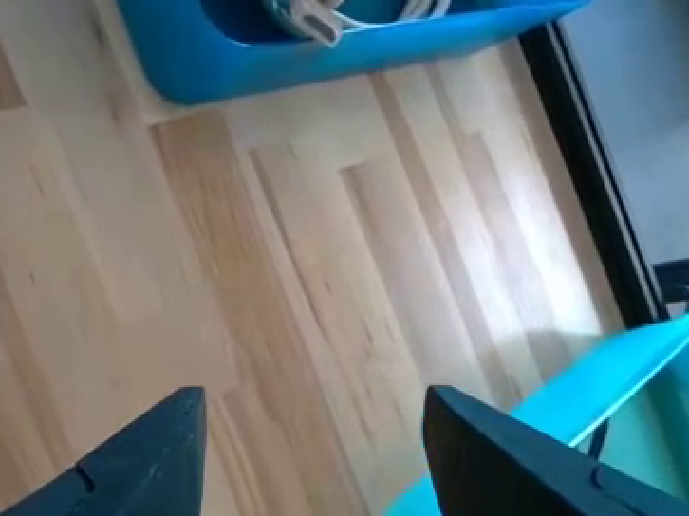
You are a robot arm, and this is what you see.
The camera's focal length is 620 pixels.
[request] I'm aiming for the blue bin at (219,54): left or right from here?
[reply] left
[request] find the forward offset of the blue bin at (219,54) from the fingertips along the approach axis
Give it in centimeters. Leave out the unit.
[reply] 14.0
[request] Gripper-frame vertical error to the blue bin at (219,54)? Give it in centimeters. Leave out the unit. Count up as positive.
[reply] 6.2
